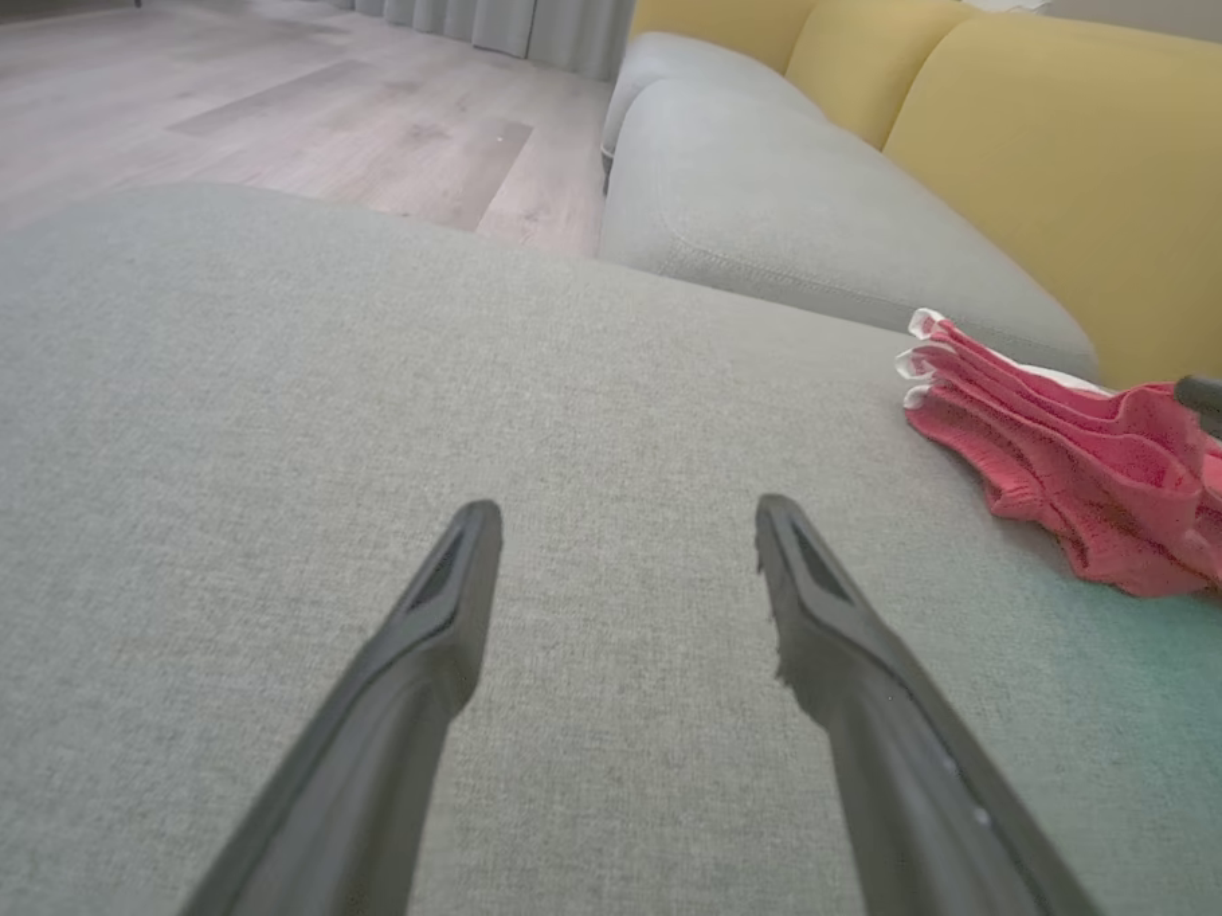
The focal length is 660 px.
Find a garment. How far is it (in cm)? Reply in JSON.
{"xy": [1109, 485], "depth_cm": 27.0}
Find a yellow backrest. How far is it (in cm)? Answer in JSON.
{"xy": [1177, 179], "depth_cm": 74.6}
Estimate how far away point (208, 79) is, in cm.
181.6
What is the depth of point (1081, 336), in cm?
77.0
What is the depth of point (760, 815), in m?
0.18
